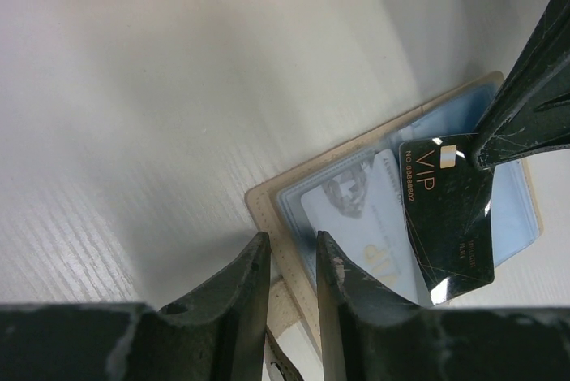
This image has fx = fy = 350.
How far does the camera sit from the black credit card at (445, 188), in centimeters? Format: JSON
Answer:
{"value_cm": 17.4}
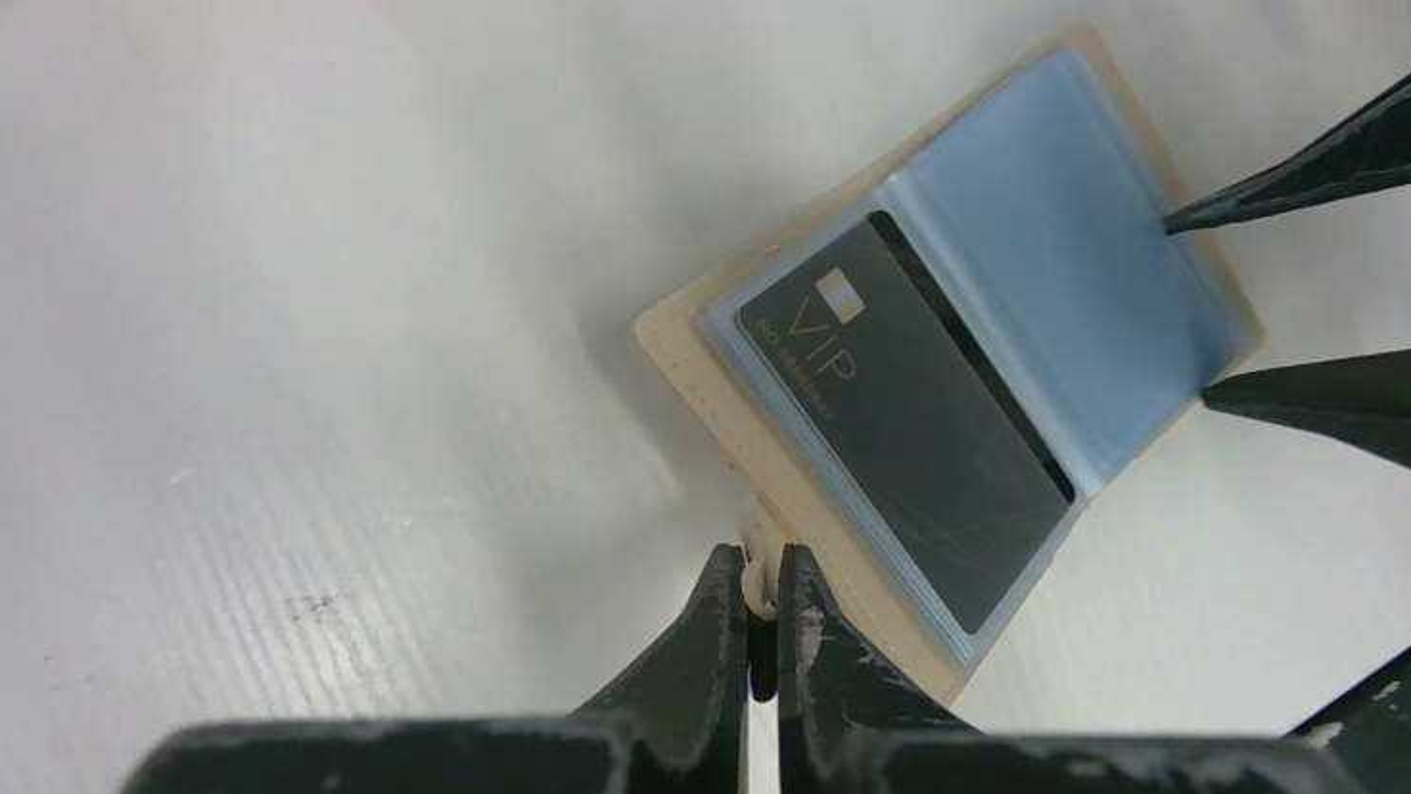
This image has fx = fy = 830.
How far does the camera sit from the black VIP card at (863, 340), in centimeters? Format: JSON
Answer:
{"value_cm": 18.3}
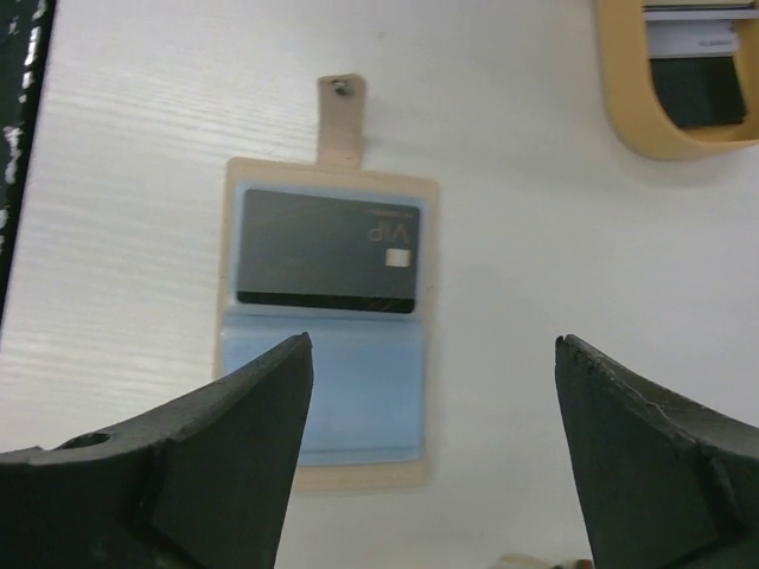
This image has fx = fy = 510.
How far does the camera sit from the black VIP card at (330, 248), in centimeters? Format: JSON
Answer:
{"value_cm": 25.2}
